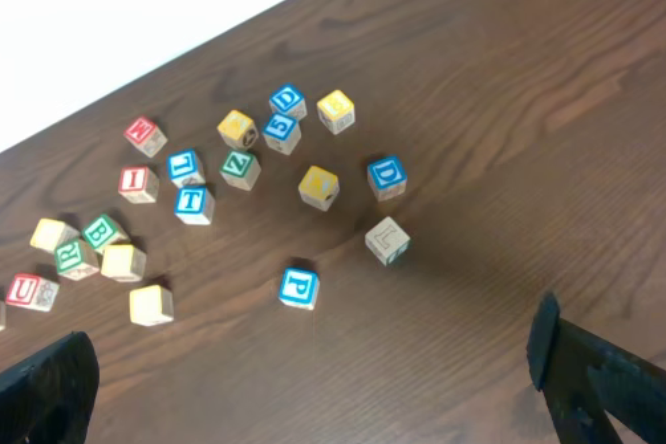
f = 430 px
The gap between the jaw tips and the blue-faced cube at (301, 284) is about 30 cm.
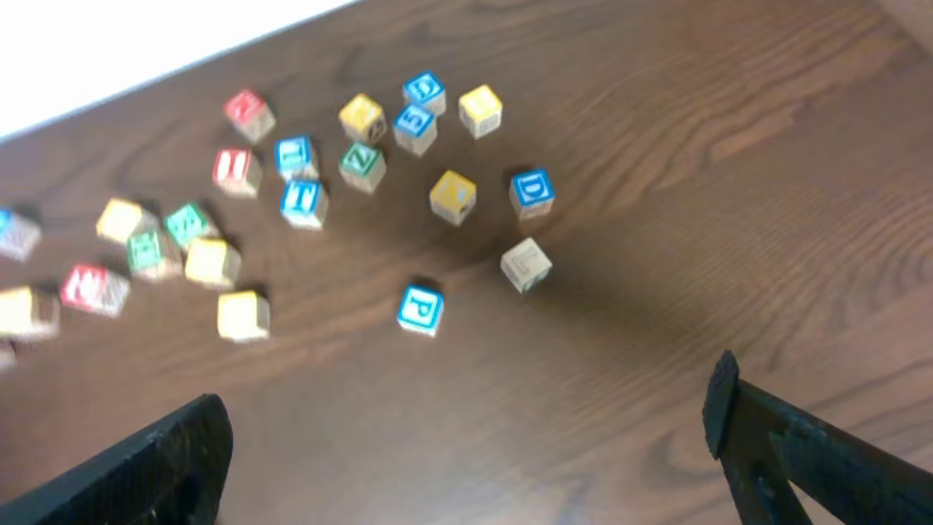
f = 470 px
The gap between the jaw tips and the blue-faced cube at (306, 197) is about 35 cm.
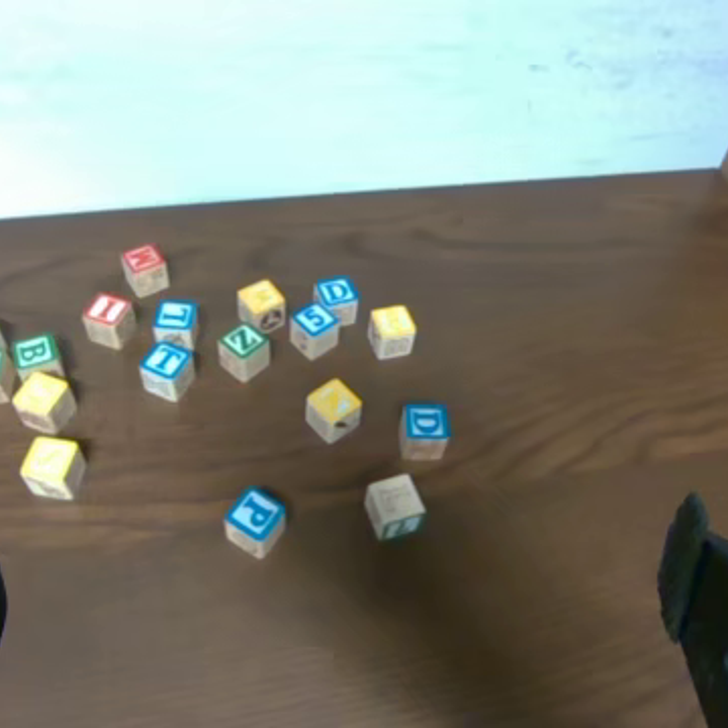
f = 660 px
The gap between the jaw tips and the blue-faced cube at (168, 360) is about 42 cm.
